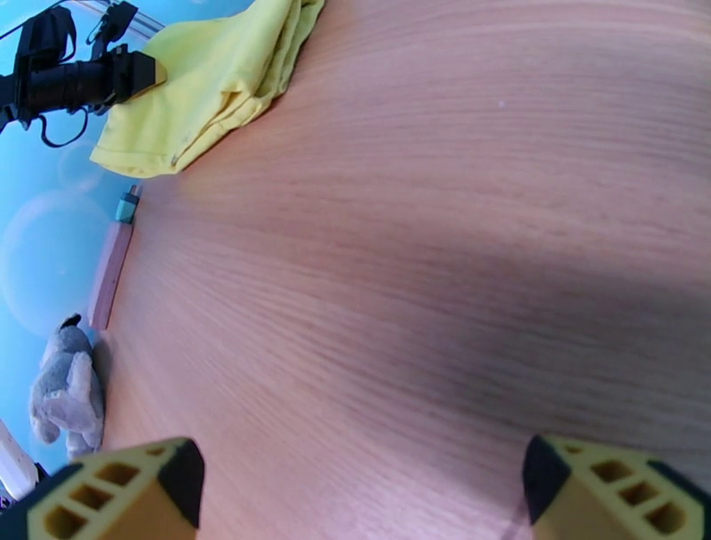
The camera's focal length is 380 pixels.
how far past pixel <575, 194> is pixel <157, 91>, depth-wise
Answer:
Approx. 23.4 centimeters
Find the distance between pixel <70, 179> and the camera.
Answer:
Approx. 49.4 centimeters
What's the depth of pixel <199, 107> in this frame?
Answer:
Approx. 33.0 centimeters
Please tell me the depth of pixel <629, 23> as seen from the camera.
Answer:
Approx. 10.4 centimeters
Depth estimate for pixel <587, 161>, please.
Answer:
Approx. 11.2 centimeters
